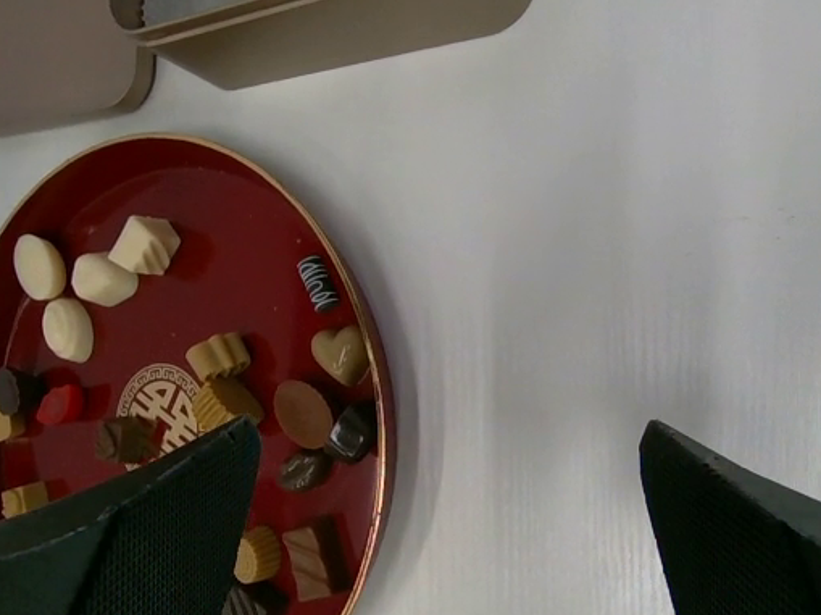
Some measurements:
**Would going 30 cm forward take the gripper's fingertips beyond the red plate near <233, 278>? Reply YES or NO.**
YES.

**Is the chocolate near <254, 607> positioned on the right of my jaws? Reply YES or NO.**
NO.

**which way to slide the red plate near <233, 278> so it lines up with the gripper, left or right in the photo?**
Right.

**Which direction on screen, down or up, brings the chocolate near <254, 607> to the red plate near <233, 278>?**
Up.

